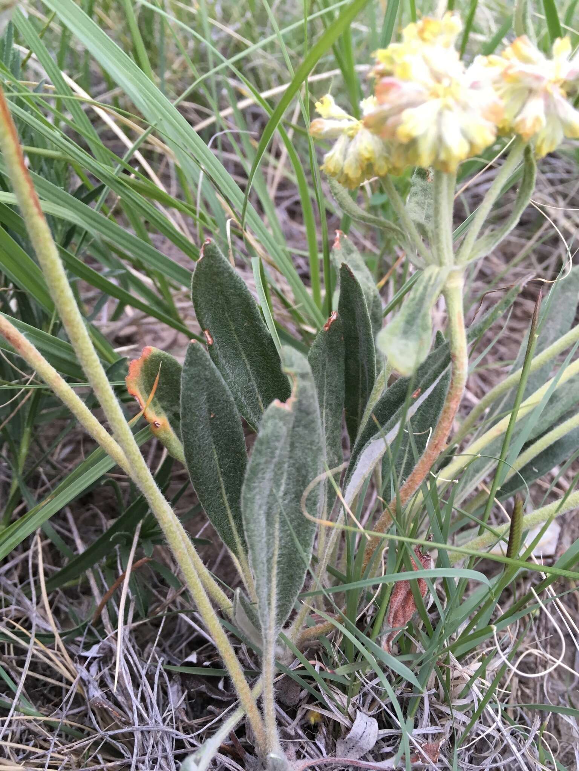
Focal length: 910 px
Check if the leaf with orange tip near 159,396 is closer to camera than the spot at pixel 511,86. No.
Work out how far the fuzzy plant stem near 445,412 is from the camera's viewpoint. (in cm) Roughly 17.9 cm.
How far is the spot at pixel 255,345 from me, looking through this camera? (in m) Roughly 0.217 m.
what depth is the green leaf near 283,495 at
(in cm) Roughly 18.2 cm.
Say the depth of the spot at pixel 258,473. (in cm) Roughly 16.6 cm.
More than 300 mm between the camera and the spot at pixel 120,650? No.
